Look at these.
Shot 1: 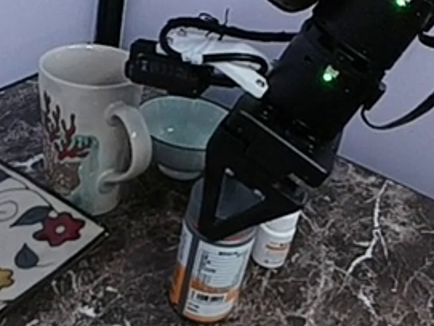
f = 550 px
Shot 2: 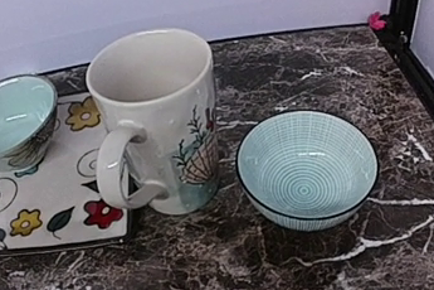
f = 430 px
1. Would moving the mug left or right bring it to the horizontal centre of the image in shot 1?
Right.
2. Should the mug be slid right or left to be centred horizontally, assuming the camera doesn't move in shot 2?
Right.
